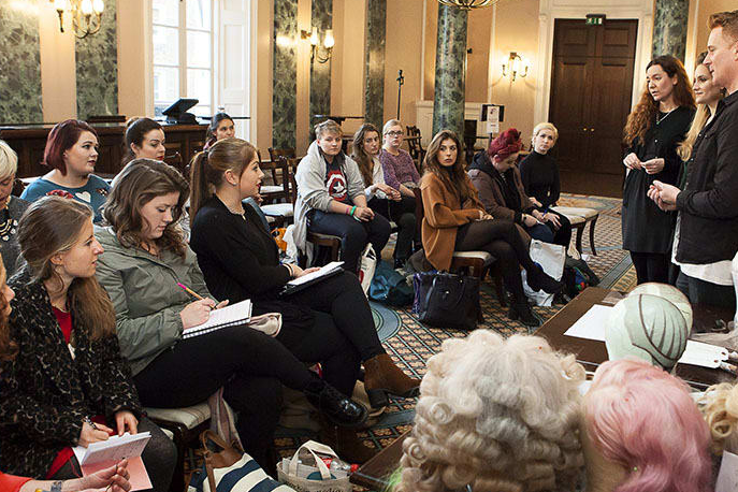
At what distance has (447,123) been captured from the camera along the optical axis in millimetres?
11008

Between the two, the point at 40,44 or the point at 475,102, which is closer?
the point at 40,44

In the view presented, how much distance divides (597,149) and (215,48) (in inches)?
319

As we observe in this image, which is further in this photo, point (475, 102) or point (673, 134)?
point (475, 102)

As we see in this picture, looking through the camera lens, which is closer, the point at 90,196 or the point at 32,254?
the point at 32,254

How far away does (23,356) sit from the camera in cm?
221

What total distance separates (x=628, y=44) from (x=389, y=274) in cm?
1075

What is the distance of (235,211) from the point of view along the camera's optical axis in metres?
3.48

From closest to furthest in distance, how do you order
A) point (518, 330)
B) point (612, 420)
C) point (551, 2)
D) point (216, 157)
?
point (612, 420), point (216, 157), point (518, 330), point (551, 2)

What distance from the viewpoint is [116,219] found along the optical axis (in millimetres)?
2887

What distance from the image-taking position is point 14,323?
2198 mm

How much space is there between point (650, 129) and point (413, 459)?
3.12m

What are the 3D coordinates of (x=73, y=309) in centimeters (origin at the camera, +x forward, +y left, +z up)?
(242, 95, -21)

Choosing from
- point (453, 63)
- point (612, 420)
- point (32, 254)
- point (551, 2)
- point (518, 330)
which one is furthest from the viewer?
point (551, 2)

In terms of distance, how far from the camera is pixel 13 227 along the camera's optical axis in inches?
135

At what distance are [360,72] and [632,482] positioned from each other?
502 inches

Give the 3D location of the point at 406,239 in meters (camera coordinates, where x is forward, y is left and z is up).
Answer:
(6.50, -0.33, 0.06)

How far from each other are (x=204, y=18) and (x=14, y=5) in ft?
11.6

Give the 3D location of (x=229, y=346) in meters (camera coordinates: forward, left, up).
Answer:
(2.73, 0.51, -0.37)

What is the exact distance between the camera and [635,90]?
1401 cm

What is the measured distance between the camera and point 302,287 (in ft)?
11.5

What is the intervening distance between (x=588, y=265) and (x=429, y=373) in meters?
5.23

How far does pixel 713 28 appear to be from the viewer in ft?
8.97
